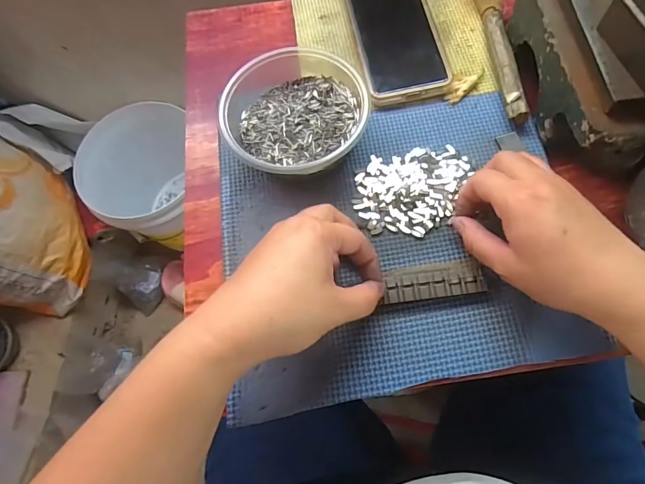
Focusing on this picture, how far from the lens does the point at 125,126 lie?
84.2cm

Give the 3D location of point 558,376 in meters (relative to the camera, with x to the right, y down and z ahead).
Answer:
(0.245, 0.140, 0.399)

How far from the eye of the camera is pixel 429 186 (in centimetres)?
32.1

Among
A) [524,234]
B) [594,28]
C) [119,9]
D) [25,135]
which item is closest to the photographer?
[524,234]

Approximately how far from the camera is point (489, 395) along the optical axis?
439 mm

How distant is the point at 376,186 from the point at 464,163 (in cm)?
7.6

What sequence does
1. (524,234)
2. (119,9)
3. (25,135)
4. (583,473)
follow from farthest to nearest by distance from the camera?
(25,135), (119,9), (583,473), (524,234)

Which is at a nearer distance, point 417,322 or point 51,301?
point 417,322

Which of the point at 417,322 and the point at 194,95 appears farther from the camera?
the point at 194,95

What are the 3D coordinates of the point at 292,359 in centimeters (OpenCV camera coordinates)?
(-2.0, 8.4, 29.3)

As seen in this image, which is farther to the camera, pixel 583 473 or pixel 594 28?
pixel 583 473

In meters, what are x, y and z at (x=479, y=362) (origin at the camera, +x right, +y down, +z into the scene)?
(0.111, 0.085, 0.275)

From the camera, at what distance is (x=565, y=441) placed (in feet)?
1.235

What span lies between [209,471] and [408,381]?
0.304m

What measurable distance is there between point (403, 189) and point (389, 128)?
0.065m

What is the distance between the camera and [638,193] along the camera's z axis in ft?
0.984

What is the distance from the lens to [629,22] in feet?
0.791

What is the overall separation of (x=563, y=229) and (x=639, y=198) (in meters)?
0.136

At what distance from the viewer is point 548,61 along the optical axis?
300 mm

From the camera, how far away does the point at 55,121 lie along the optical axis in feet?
2.968

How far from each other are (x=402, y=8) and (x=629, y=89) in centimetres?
22.2

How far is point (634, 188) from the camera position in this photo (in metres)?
0.304

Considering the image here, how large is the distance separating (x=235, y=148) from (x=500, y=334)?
23.6 centimetres
